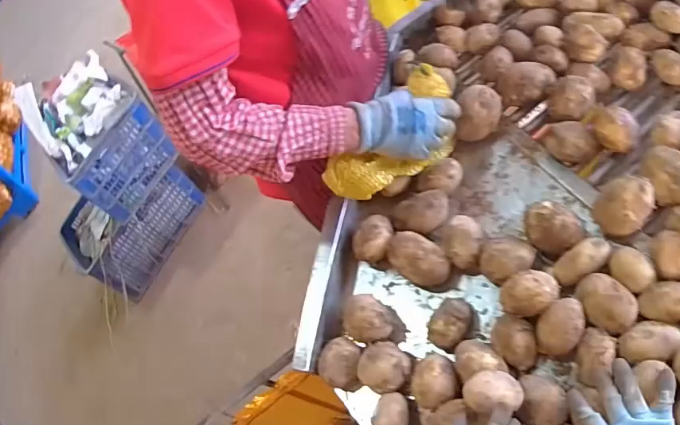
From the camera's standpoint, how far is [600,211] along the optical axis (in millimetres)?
533

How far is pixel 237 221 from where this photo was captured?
180.0 cm

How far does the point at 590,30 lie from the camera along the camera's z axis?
0.62 meters

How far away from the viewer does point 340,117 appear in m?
0.59

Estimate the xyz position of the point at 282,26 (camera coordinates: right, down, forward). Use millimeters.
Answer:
(-75, -208, 530)

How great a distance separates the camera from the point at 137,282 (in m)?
1.82

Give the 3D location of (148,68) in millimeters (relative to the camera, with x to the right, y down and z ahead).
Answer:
(-200, -141, 453)

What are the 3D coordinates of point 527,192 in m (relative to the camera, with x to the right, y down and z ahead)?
(0.254, -0.029, 0.631)

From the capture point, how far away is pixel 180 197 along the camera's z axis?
1.84 meters

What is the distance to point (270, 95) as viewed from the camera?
60.6 cm

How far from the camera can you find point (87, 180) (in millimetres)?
1458

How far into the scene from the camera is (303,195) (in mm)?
791
